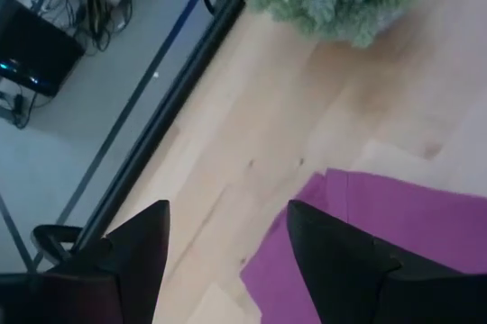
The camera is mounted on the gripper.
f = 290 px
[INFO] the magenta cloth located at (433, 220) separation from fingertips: 15.8 cm
